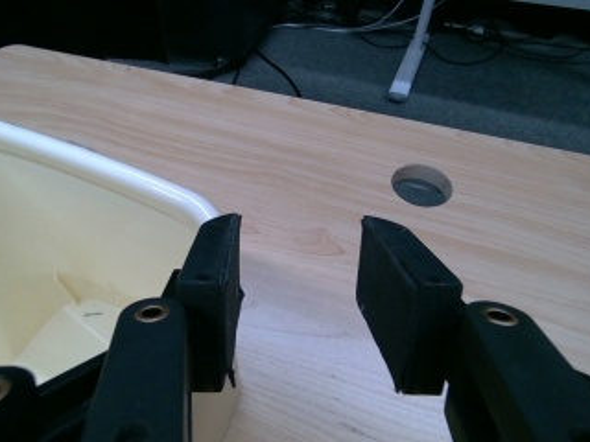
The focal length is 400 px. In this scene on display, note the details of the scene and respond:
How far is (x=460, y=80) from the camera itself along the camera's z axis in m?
1.57

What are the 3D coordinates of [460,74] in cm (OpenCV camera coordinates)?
(63.5, -56.7, 159.4)

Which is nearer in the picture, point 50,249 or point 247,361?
point 50,249

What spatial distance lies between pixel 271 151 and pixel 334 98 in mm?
1205

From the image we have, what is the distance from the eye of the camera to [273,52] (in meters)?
1.71

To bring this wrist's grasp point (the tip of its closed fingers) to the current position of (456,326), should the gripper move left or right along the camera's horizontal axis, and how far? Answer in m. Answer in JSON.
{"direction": "right", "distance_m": 0.028}

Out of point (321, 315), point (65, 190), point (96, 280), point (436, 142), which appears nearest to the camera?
point (65, 190)

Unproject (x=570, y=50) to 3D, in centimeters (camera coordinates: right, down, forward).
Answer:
(111.6, -69.4, 170.6)

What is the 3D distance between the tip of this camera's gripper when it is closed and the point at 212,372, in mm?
46

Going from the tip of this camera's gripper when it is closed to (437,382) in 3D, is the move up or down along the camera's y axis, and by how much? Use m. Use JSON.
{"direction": "down", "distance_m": 0.024}

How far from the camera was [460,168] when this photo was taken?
36.2 cm

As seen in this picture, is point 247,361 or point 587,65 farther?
point 587,65

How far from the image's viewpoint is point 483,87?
5.061 ft

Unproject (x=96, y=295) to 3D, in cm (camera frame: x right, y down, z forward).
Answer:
(-13.4, 5.1, 26.2)

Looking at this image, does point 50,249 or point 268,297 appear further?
point 268,297

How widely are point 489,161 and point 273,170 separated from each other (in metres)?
0.19

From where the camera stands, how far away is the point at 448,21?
1827mm

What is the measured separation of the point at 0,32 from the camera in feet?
3.28

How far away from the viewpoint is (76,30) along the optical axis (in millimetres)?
1230

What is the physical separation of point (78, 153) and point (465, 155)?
1.071 ft

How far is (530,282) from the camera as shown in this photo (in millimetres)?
291

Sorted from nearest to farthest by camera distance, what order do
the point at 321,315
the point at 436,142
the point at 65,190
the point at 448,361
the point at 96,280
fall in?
1. the point at 448,361
2. the point at 65,190
3. the point at 96,280
4. the point at 321,315
5. the point at 436,142

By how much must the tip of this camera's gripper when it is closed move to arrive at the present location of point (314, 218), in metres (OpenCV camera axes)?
(0.015, -0.009, 0.212)

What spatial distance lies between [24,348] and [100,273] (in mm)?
79

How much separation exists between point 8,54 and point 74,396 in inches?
23.45

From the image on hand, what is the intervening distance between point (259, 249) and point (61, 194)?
0.500 ft

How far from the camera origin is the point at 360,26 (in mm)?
1813
